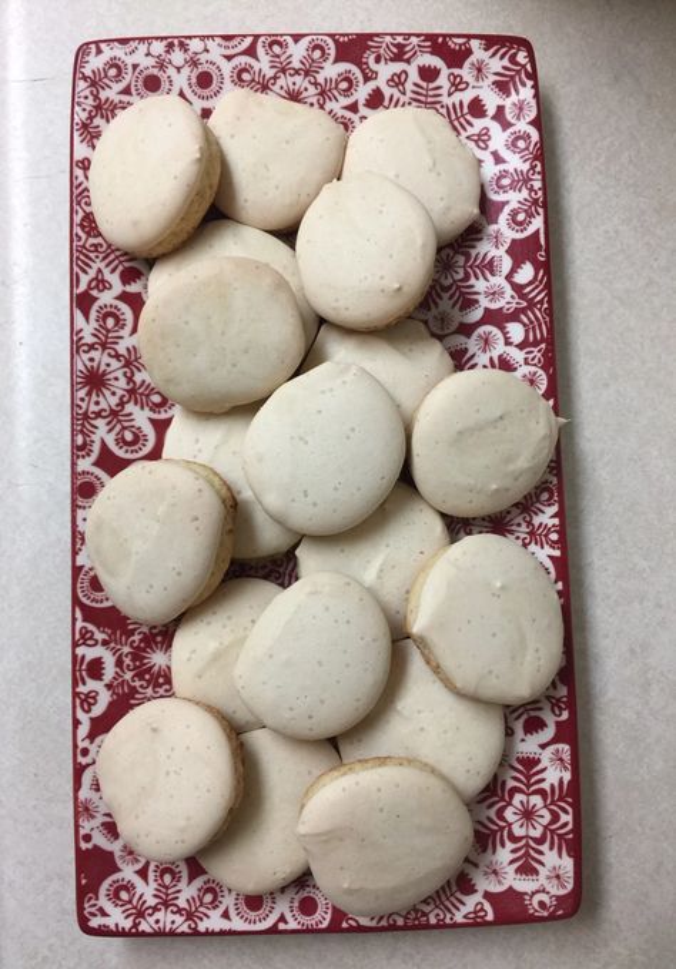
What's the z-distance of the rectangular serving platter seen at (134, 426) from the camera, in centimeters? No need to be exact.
Its depth is about 53 centimeters.

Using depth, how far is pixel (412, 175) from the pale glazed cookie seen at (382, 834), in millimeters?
About 229 millimeters, straight-line.

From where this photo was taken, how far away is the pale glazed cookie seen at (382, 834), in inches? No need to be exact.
I'd say 20 inches.

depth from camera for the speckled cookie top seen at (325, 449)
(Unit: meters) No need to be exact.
I'd estimate 0.50 meters.

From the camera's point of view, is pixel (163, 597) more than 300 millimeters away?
Yes

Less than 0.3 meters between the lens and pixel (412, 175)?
No

